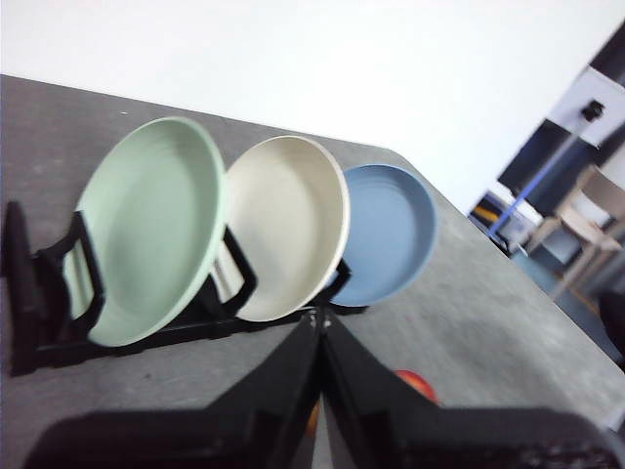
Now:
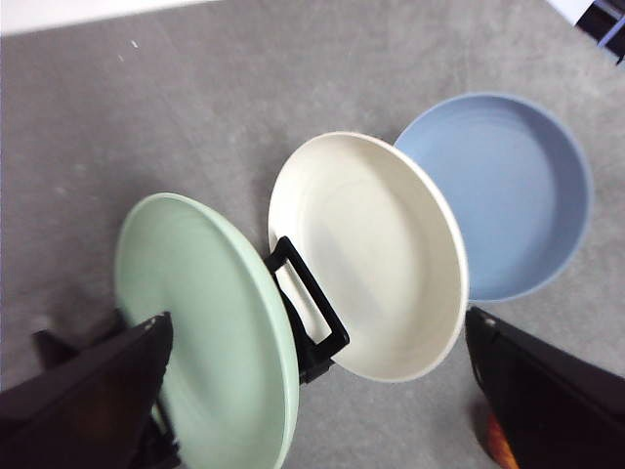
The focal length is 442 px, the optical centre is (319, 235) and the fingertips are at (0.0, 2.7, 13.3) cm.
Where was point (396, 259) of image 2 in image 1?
[302, 237]
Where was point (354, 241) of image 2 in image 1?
[274, 225]
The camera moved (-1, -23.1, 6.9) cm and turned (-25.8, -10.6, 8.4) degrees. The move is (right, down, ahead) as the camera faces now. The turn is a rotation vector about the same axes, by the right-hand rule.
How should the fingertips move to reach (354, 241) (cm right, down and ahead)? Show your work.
In image 1: (274, 225)
Lens distortion: small
With the camera's turn undone = (274, 225) rotated by (25.8, 10.6, -8.4) degrees = (340, 11)
Parallax in y = 11 - 241 = -230 px
Pixels from centre = 11 - 235 = -224 px
Depth = (focal length * move down - pixels from centre * move ahead) / parallax = (442 * (-23.1) - (-224) * 6.9) / (-230) = (-10210.2 - (-1545.6)) / (-230) = -8664.6 / (-230) = 37.7 cm
Right of the camera = (x - centre x) * depth / focal length = (354 - 319) * 37.7 / 442 = 3.0 cm
Down from the camera = (y - centre y) * depth / focal length = (241 - 235) * 37.7 / 442 = 0.5 cm
Offset = (right, down, depth) - fingertips = (3.0, 0.5, 37.7) - (0.0, 2.7, 13.3) = (3.0, -2.2, 24.4) cm
Is that point where the fingertips would close? no
